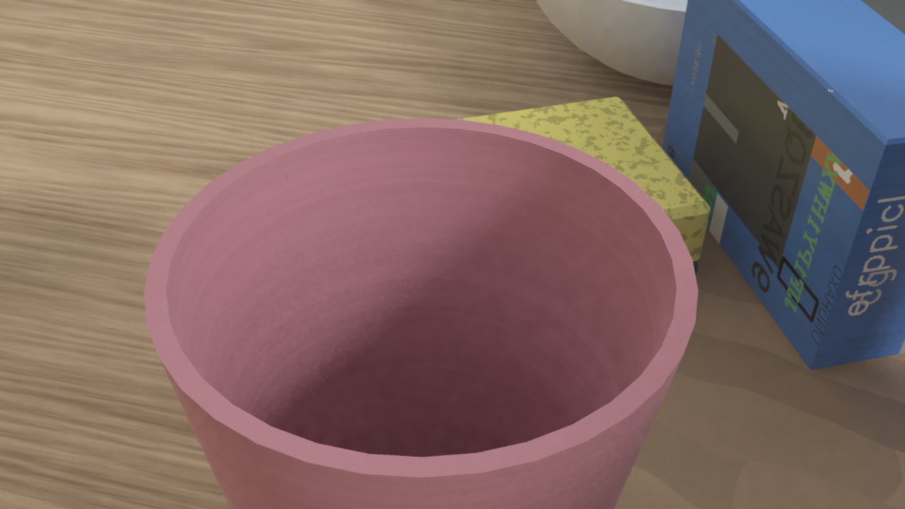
**Is the distance from the camera to point (550, 479) greater than the distance to point (115, 443)? Answer yes or no.**
No

**How distant is point (226, 173) from point (88, 9) (metres)?**
The distance is about 0.265 m.

**Point (170, 96) and point (226, 173): which of them is farther from the lens?**
Point (170, 96) sits farther back.

**How far off is point (595, 153) from whoever took this picture (metres)?**
Looks like 0.270 m.

**So how far away from us is point (658, 185) in this picture (metres)?**
I'd say 0.259 m.

**Could you estimate how far point (88, 9) is from the camera (metres)?**
Point (88, 9) sits about 0.393 m away.

**If I drew a straight line from point (550, 479) to point (595, 153), how long would it be (metres)?**
Close to 0.158 m.

